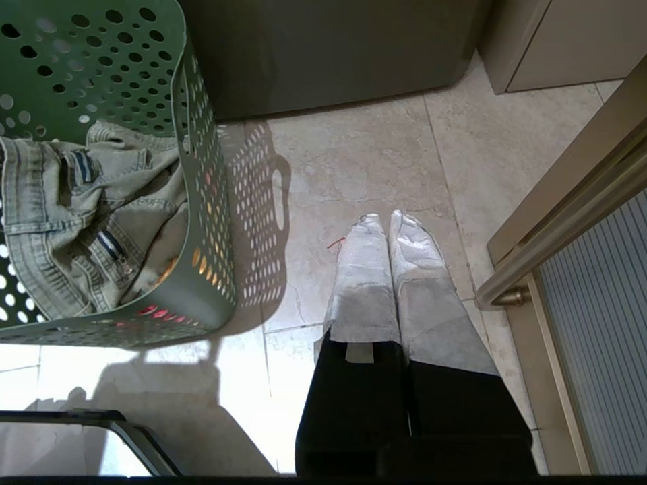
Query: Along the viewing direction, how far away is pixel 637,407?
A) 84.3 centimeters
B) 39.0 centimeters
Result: B
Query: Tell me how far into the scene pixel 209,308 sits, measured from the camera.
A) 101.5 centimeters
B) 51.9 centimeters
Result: B
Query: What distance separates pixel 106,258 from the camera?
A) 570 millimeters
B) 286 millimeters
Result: A
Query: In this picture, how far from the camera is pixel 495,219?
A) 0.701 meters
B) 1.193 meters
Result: A
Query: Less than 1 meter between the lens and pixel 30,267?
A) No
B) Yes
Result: B
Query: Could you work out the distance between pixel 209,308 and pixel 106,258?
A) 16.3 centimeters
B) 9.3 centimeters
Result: A
